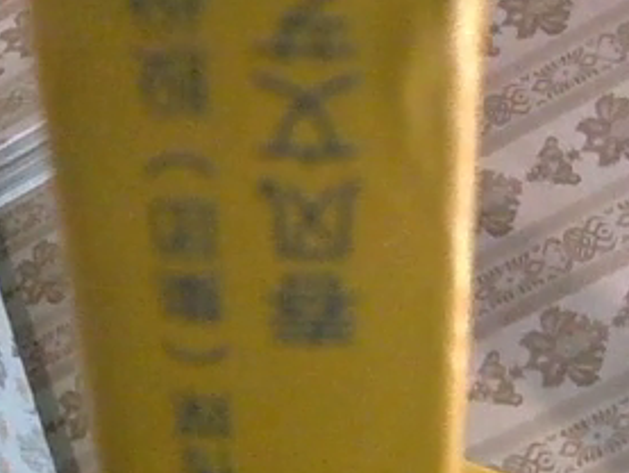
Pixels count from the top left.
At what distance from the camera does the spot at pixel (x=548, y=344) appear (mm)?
752 mm
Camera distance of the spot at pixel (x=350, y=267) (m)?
0.043 m
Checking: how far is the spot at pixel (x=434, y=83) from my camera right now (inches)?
1.5 in
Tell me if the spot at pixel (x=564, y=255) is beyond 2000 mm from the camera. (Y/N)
N
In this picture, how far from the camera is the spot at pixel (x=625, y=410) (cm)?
72.8 cm
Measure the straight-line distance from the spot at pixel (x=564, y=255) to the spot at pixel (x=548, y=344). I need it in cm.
7.6 cm
